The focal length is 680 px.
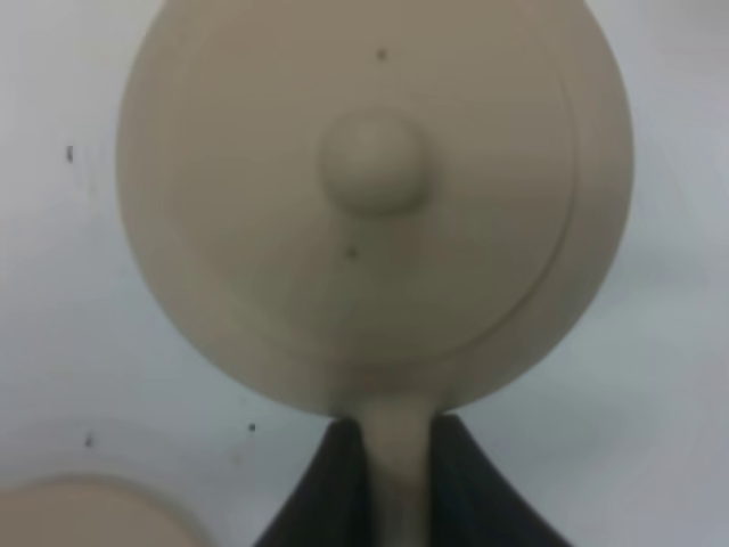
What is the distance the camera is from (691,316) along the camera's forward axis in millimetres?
282

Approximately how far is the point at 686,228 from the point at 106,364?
0.747 feet

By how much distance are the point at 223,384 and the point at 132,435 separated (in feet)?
0.12

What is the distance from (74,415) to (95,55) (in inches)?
4.87

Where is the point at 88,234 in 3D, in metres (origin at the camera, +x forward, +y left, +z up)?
(0.238, 0.094, 0.015)

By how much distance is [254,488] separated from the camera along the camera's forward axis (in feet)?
0.84

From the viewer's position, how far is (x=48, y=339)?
239 mm

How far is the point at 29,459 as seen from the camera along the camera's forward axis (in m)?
0.23

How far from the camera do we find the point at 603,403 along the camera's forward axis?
275 mm

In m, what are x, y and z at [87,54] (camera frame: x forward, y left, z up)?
(0.235, 0.093, 0.076)

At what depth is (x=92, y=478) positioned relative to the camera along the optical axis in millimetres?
241

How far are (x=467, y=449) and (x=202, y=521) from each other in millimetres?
174

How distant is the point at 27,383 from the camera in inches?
9.32

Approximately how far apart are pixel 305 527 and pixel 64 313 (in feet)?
0.60

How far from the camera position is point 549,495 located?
0.900ft

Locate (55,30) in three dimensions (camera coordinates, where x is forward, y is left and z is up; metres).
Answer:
(0.232, 0.103, 0.083)

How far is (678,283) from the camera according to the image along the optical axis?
0.914 ft
